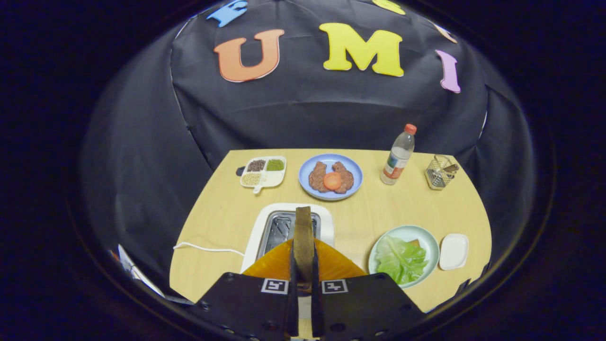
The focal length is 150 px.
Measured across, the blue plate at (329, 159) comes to 205 millimetres.
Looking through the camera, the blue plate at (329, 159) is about 544 millimetres away.
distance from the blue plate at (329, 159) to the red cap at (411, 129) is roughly 309 millimetres
